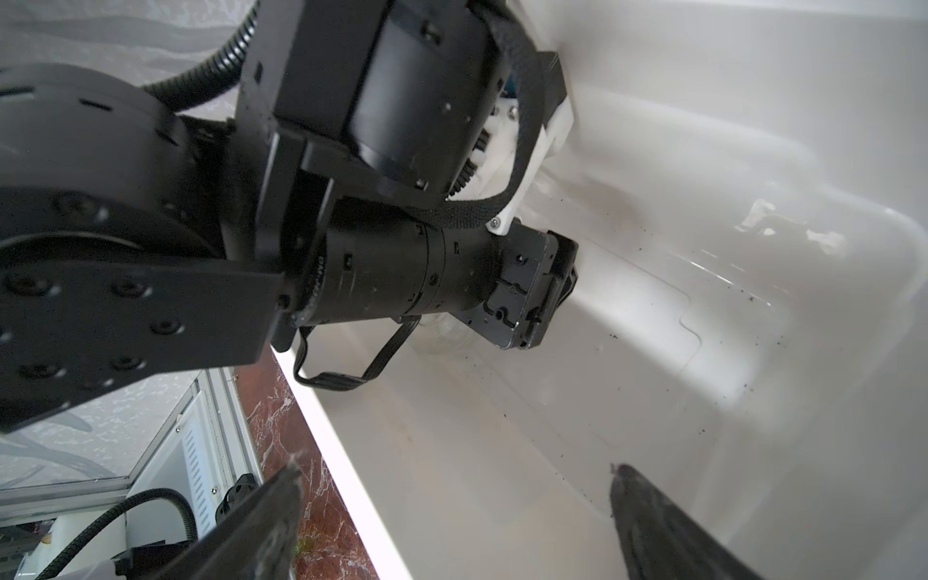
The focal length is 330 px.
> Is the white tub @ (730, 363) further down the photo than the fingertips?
no
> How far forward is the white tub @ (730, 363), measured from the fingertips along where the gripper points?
11.0 cm
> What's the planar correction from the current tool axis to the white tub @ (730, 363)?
18.7 cm right and 5.0 cm down
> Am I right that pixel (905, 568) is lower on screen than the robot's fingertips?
yes
